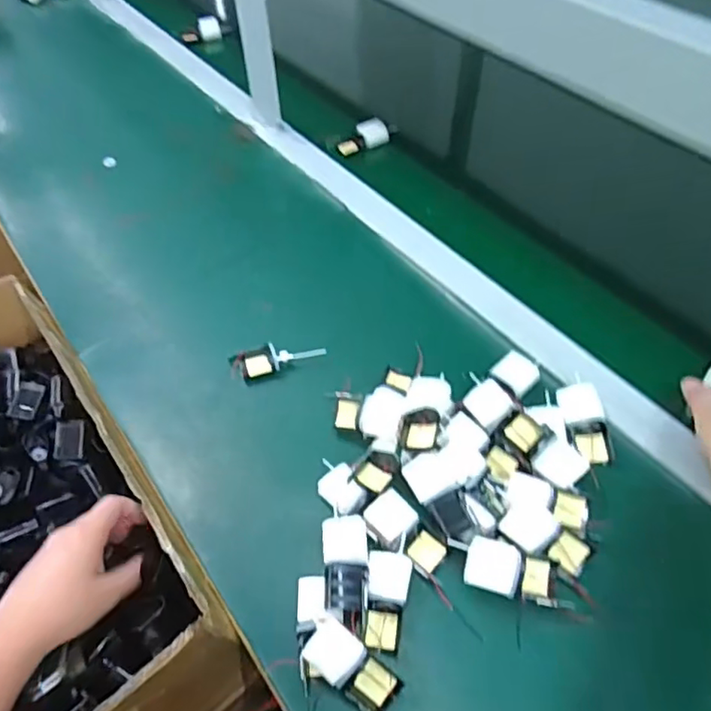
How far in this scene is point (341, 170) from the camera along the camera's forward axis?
852 mm

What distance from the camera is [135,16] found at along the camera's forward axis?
1.17 metres

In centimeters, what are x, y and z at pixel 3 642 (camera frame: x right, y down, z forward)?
(-25.6, 20.8, 41.1)

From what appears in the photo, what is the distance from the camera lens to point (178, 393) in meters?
0.64

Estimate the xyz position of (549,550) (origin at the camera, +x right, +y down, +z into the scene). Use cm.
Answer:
(16.2, 16.4, 50.9)

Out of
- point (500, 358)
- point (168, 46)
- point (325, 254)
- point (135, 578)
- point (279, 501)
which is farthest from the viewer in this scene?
point (168, 46)

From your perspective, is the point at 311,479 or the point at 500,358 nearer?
the point at 311,479

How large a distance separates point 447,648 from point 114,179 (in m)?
0.78

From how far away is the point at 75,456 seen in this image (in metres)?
0.62

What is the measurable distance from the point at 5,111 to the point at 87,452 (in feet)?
2.91

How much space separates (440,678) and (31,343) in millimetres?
618

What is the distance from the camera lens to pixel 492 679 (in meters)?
0.47

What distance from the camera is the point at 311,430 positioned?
604 mm

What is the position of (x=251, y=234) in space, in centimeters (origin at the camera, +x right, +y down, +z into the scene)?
(-14.2, -16.3, 80.7)

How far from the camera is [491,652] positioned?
0.48m

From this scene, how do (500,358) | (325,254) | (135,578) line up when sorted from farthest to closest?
1. (325,254)
2. (500,358)
3. (135,578)

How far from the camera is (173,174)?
0.89 m

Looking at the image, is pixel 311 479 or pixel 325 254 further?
pixel 325 254

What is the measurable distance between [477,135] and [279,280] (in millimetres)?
678

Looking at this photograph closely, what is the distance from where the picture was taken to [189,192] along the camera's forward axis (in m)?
0.86

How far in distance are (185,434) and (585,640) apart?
40.7 centimetres

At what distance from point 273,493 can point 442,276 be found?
32.7 cm

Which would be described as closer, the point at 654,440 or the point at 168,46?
the point at 654,440
